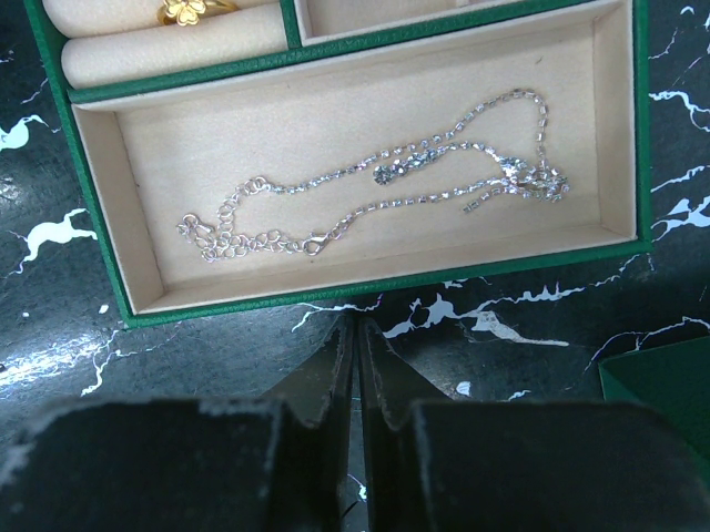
- the green box @ 50,41 distance (gripper tips): 120 millimetres.
- the flower @ 185,16 left-right relation to gripper: Left.
- the flower @ 185,16 approach depth from the gripper tips: 38 millimetres.
